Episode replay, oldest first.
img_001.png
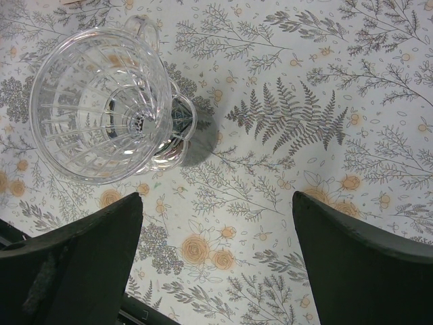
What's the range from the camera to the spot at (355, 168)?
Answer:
33.6 cm.
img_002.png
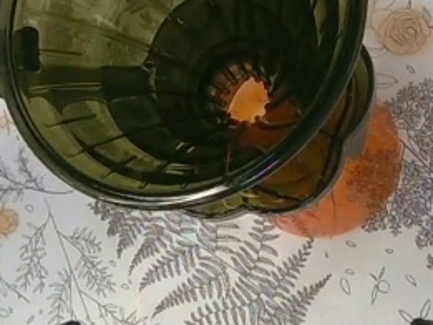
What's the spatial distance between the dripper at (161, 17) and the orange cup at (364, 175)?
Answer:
Roughly 17.3 cm.
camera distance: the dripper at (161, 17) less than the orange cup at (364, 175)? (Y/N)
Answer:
Y
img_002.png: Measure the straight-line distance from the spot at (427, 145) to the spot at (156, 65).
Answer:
Approximately 18.0 cm.
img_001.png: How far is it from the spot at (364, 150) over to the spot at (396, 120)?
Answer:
Approximately 5.3 cm.
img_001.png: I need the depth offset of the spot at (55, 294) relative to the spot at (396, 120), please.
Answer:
Depth difference is -25.6 cm.
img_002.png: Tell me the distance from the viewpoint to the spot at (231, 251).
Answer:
Somewhere near 37.8 cm.
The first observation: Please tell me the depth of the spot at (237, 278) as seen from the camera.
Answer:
Maybe 36.3 cm.
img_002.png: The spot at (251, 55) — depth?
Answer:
Looks like 24.6 cm.
